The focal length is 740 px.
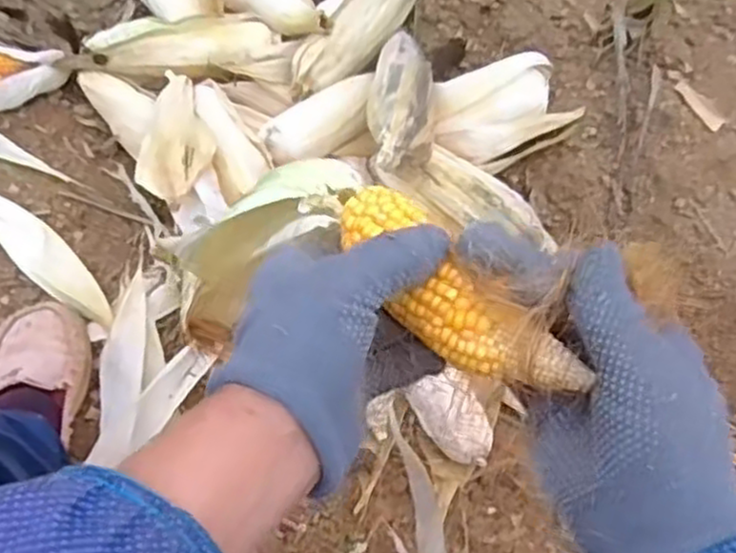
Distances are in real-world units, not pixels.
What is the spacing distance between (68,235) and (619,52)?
59.8 cm

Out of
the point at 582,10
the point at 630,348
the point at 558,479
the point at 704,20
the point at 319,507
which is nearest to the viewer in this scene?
the point at 630,348

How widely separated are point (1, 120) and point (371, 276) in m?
0.676

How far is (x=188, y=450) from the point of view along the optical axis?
9.70 inches

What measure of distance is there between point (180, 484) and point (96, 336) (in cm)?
52.7

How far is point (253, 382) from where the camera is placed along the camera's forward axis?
26.1 centimetres

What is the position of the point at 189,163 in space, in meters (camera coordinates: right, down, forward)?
(-0.156, -0.099, 0.651)

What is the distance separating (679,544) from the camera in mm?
260

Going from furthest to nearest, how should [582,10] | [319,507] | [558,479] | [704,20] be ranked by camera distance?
[704,20]
[582,10]
[319,507]
[558,479]

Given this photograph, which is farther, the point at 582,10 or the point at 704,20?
the point at 704,20

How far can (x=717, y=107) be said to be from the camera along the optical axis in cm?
78.7

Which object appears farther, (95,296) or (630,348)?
(95,296)

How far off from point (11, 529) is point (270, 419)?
8.4 centimetres

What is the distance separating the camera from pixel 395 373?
1.125 ft

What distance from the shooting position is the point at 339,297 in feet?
0.904

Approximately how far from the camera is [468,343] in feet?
1.016

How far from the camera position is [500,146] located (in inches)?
30.66

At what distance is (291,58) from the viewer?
81.4 cm

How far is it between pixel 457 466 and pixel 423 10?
516 millimetres

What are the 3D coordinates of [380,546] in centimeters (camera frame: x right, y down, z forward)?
(1.2, 25.1, 69.2)

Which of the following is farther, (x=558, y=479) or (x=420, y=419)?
(x=420, y=419)

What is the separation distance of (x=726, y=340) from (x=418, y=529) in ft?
1.142

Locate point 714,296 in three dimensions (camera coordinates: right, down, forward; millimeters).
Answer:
(339, 20, 728)
